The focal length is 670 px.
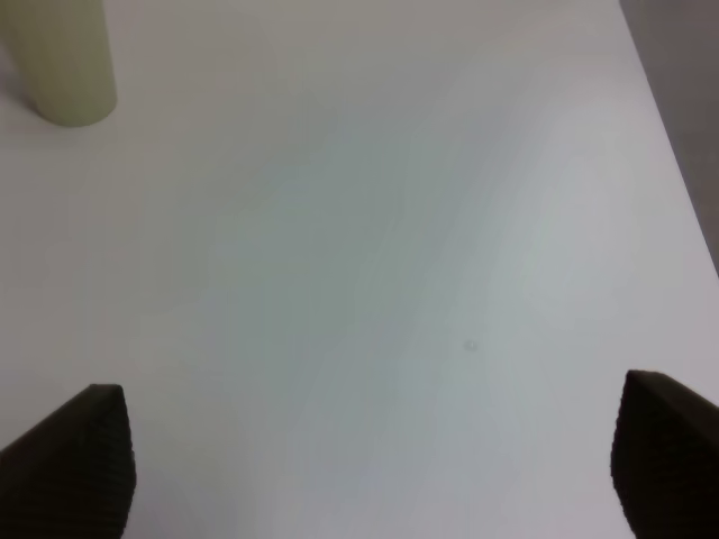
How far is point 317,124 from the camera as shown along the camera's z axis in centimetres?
51.4

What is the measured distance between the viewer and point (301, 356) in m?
0.395

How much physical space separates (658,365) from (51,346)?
0.358 m

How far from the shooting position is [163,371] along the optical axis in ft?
1.247

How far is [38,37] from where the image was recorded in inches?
15.49

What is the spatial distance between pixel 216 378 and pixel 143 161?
0.177 m

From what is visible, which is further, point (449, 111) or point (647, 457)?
point (449, 111)

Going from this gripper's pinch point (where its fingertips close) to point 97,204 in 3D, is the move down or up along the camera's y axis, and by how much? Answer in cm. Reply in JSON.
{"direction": "up", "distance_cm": 7.5}

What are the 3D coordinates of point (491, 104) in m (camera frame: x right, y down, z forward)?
(0.109, -0.137, 0.551)

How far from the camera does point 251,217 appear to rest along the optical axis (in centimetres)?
45.3

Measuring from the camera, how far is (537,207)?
489mm

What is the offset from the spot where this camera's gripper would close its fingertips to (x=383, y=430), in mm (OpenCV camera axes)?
(10, 56, 253)

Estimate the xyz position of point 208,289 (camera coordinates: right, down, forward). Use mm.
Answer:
(-91, 9, 415)

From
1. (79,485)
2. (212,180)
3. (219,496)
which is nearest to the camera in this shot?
(79,485)

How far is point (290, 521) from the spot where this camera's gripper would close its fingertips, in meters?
0.241

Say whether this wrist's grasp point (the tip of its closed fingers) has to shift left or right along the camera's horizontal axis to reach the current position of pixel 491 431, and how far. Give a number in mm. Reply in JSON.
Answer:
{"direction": "right", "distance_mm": 71}

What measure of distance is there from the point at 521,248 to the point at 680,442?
371mm

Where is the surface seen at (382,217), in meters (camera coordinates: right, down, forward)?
(0.018, -0.039, 0.466)

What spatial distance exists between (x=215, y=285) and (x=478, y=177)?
210 mm

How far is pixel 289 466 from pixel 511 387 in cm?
13.7

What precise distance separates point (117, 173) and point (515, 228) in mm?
275

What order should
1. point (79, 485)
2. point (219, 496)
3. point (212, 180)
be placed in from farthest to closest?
point (212, 180)
point (219, 496)
point (79, 485)

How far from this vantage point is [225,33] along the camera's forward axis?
1.854 feet

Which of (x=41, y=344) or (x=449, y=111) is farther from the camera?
(x=449, y=111)

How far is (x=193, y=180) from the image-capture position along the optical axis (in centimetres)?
46.6

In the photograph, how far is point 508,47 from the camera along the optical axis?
23.63 inches

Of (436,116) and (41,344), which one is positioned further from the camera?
(436,116)
